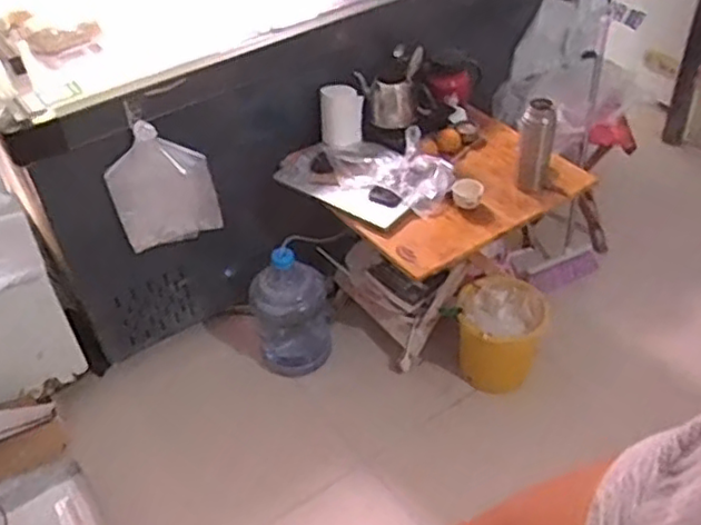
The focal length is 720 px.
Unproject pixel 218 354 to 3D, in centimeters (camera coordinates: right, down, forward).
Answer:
(-41.8, 29.1, 227.4)

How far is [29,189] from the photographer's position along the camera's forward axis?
164.6cm

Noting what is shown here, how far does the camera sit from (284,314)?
6.818 ft

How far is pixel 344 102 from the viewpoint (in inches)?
78.45

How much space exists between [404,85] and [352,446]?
1066 millimetres

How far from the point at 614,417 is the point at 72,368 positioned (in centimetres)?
151.1

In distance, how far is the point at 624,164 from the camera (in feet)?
8.805

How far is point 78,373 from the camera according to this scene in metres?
2.036

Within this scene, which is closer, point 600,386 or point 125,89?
point 125,89

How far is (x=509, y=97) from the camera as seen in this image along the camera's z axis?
2584 mm

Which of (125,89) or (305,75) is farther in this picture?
(305,75)

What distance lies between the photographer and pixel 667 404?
1.898 meters

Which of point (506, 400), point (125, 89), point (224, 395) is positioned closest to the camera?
point (125, 89)

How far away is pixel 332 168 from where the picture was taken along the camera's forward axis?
1.936 m

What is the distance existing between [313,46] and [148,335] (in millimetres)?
992

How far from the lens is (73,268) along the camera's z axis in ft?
6.067

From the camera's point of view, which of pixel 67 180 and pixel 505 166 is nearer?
pixel 67 180

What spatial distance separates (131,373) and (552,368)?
1.237 meters

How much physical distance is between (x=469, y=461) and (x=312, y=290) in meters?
0.675

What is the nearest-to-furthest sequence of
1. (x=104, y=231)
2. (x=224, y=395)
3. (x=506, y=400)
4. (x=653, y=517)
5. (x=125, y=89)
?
1. (x=653, y=517)
2. (x=125, y=89)
3. (x=104, y=231)
4. (x=506, y=400)
5. (x=224, y=395)

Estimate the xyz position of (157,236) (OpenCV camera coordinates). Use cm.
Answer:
(-50.8, -6.9, 188.6)

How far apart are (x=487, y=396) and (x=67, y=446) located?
1.194 m

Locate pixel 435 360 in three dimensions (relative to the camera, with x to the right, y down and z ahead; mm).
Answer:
(250, 289, 2103)
